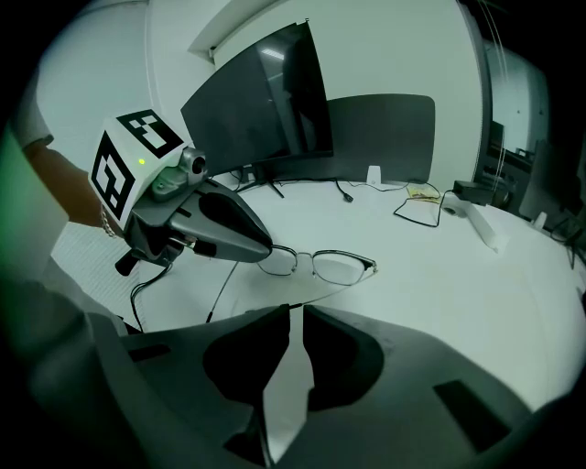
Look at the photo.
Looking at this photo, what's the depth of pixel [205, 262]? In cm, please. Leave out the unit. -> 24.9
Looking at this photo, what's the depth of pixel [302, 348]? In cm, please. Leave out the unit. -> 11.3
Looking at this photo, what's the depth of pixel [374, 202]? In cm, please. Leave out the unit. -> 30.7
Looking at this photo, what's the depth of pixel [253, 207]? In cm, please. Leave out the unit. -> 42.8
